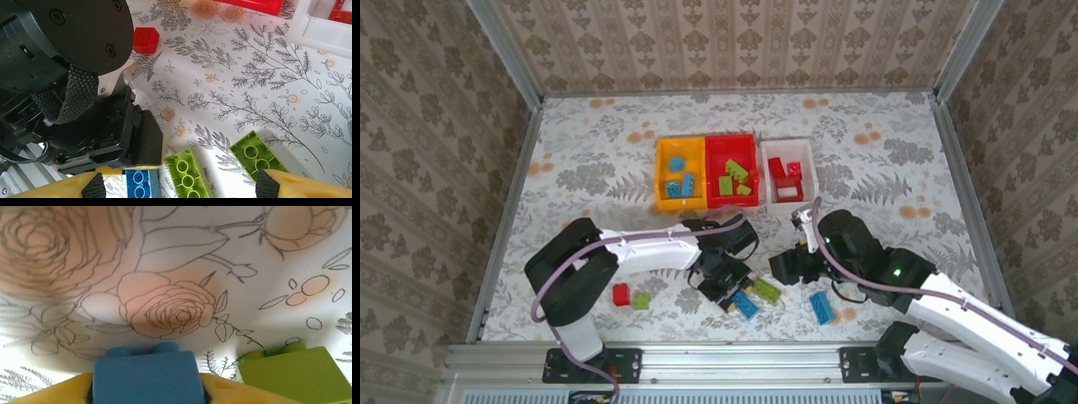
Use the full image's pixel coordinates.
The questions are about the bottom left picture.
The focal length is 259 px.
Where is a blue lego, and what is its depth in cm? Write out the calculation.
Location: (147, 392)
Endpoints: (93, 395), (205, 395)
Size in pixels = 205 - 93 = 112 px
Physical size ≈ 3.1 cm
Depth = focal length · physical size / size in pixels = 259 · 3.1 / 112 = 7.2 cm
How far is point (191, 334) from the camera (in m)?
0.086
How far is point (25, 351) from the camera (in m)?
0.082
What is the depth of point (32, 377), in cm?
9.4
